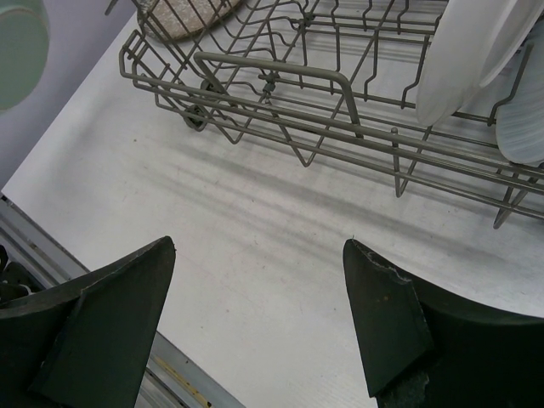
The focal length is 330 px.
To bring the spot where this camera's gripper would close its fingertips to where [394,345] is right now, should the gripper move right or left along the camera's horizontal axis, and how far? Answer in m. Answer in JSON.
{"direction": "right", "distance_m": 0.039}

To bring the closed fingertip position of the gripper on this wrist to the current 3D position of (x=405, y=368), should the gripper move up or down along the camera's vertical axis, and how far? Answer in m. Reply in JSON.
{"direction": "down", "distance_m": 0.022}

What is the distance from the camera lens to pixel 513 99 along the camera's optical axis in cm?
29.2

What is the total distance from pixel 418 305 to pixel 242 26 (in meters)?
0.581

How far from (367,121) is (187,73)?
34.0 centimetres

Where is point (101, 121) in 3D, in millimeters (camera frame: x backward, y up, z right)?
(-621, 165, -321)

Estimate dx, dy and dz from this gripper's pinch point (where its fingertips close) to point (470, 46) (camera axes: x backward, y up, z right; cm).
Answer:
(-7.5, 12.8, 14.2)

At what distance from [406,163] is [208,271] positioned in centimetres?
27.0

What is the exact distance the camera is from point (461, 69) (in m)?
0.240

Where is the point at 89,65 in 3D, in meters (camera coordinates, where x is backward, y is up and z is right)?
(-0.726, 0.316, -0.403)

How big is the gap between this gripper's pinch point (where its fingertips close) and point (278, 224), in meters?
0.262

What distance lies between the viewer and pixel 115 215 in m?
0.516

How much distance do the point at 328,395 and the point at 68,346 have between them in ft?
1.018

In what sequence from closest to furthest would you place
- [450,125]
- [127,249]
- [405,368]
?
[405,368] → [450,125] → [127,249]

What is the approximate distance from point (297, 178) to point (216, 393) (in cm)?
26.8

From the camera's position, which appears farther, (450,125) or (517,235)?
(450,125)

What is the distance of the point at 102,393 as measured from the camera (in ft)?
0.287

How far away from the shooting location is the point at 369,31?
462 mm

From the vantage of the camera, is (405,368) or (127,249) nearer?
(405,368)

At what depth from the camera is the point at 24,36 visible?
42.3 cm

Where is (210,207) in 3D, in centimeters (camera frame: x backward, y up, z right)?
(-45.7, 0.2, -8.5)

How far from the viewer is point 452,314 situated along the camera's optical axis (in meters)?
0.067

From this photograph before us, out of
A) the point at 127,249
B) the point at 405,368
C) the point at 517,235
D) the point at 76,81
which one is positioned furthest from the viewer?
the point at 76,81

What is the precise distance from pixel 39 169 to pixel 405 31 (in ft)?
2.192

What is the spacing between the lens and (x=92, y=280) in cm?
9.2

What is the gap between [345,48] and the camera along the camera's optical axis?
18.37 inches

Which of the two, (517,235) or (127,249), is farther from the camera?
(127,249)
